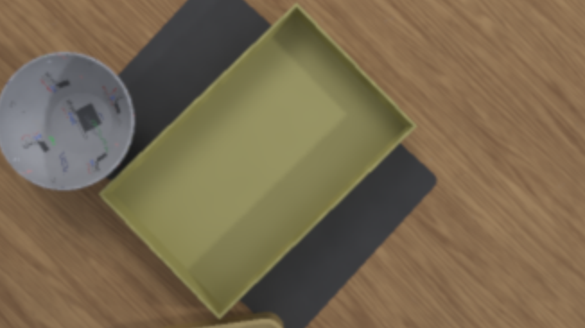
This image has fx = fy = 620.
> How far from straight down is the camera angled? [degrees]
2 degrees.
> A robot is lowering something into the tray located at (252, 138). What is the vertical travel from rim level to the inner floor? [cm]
4.4 cm.
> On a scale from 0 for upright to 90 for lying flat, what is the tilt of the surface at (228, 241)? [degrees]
90 degrees.
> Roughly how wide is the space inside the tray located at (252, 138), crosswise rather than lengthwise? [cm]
19.9 cm.
